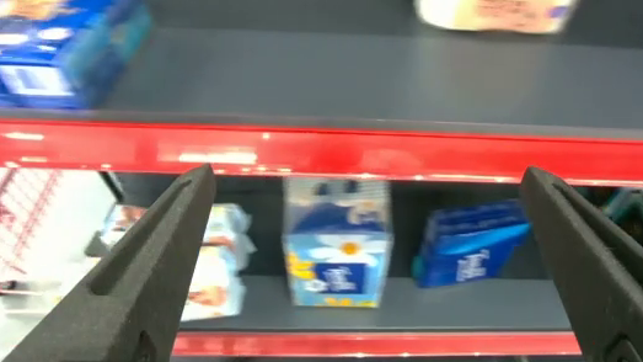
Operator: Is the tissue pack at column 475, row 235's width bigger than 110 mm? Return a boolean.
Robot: true
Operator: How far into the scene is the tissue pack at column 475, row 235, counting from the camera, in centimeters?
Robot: Approximately 60.0 cm.
